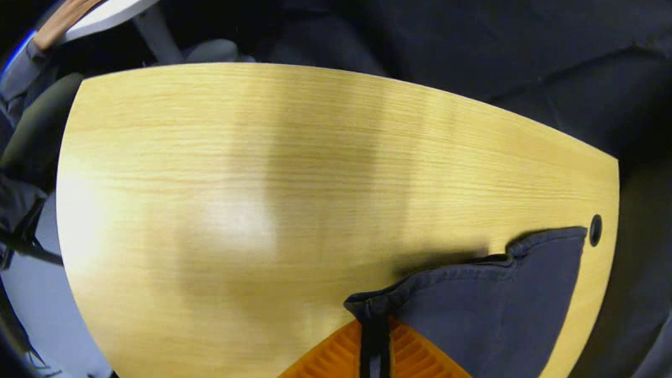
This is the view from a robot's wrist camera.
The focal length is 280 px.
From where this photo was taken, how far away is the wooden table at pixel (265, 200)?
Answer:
about 0.185 m
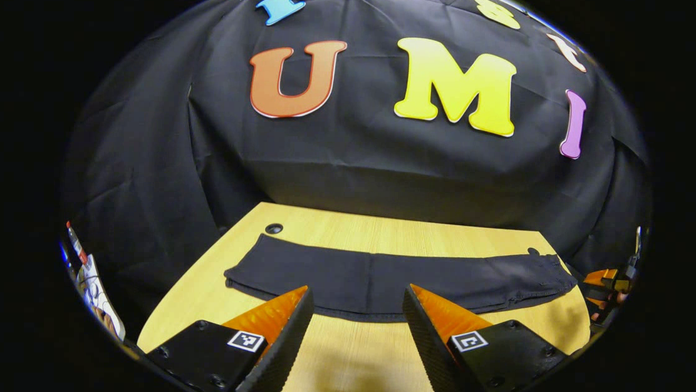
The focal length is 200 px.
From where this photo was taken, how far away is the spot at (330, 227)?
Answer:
about 0.589 m
